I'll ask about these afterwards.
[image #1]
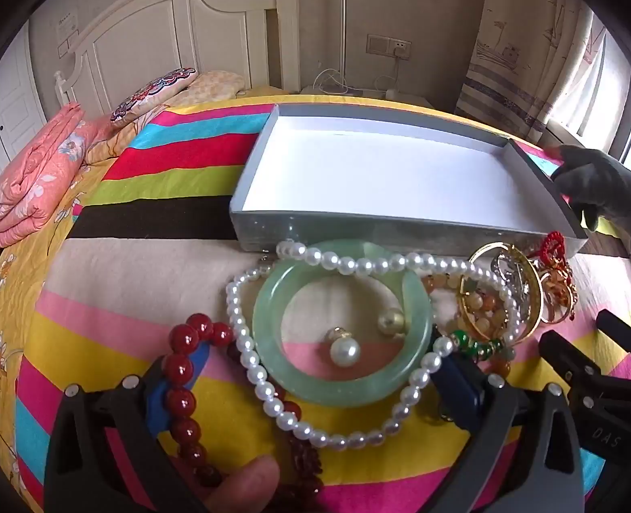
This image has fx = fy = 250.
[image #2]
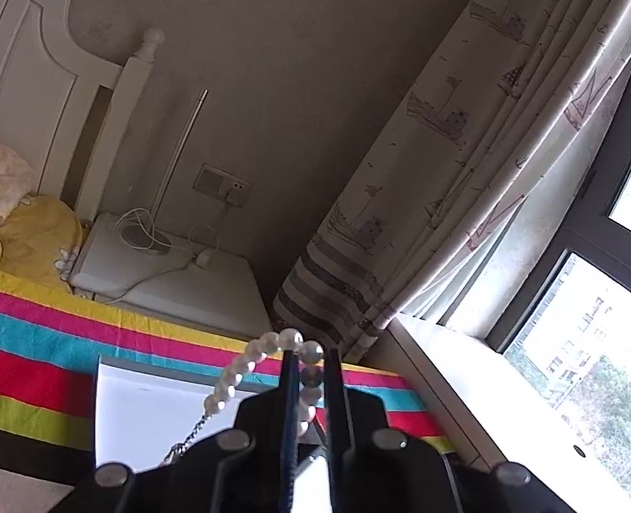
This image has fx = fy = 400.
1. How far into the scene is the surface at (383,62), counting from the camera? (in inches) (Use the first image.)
29.2 inches.
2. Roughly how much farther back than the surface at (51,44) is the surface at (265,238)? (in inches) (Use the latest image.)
21.2 inches.
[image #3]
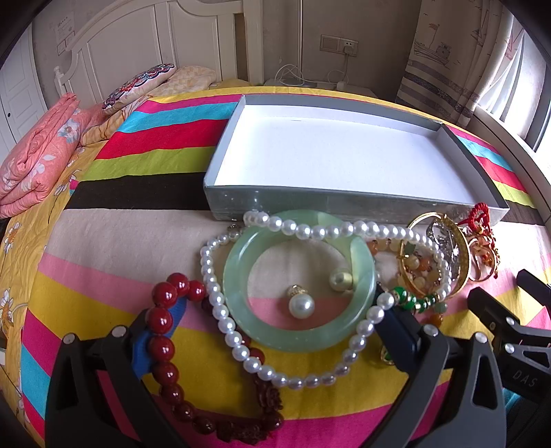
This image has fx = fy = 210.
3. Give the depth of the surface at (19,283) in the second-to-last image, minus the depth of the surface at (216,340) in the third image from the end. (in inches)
13.9 inches.
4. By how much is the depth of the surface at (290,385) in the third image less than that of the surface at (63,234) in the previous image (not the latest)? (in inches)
31.6 inches.
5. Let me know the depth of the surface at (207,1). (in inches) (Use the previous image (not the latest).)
36.7 inches.
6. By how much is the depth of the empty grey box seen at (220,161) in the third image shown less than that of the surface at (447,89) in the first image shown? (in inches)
25.0 inches.
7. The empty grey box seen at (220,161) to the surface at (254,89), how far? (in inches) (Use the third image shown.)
10.5 inches.
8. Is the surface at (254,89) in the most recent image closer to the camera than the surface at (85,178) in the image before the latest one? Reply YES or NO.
YES.
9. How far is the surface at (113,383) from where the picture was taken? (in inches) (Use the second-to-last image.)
16.2 inches.
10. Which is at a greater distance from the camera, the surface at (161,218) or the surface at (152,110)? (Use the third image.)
The surface at (152,110).
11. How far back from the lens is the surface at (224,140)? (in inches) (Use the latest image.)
6.2 inches.
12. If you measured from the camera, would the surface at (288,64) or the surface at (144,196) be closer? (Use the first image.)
The surface at (144,196).
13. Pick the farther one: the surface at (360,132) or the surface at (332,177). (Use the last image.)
The surface at (360,132).
